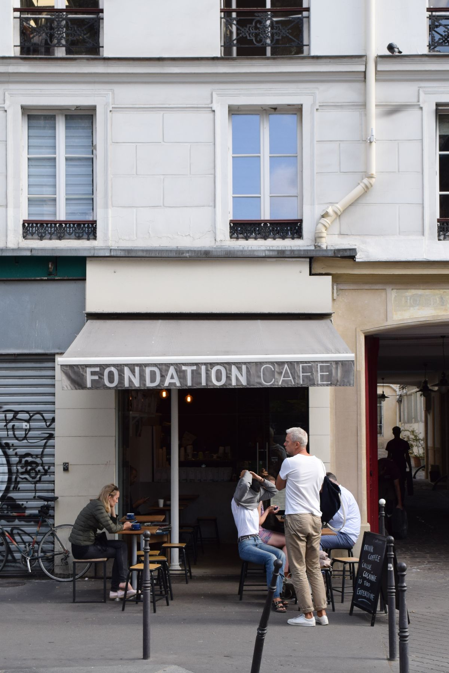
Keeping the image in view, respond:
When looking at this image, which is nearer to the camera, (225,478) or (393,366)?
(225,478)

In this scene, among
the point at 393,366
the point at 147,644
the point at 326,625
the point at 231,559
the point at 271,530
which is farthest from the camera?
the point at 393,366

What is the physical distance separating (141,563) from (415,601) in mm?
3213

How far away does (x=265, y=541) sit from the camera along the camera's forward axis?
9.39 metres

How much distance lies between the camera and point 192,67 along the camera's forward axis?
11117mm

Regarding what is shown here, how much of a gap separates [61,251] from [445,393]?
17508mm

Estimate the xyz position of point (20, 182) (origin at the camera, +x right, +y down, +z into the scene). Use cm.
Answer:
(-280, -212, 1119)

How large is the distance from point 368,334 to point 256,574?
365 cm

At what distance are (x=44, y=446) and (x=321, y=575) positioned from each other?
451 cm

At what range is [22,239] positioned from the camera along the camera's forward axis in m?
11.2

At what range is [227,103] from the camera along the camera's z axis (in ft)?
36.7

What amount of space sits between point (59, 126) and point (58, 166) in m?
0.57

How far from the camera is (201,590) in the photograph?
32.9 feet

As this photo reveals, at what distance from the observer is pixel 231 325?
424 inches

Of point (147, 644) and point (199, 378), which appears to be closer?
point (147, 644)

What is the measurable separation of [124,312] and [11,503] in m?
3.02

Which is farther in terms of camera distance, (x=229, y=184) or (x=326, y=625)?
(x=229, y=184)

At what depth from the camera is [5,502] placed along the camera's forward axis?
1101 cm

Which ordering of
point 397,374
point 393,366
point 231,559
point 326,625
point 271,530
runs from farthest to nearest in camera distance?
point 397,374, point 393,366, point 231,559, point 271,530, point 326,625

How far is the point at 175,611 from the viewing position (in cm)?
885

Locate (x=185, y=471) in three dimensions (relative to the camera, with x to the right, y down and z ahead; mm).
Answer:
(-624, 2154, 12992)

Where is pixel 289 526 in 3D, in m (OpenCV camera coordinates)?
(0.66, 1.94, 8.29)

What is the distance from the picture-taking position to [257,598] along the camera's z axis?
377 inches
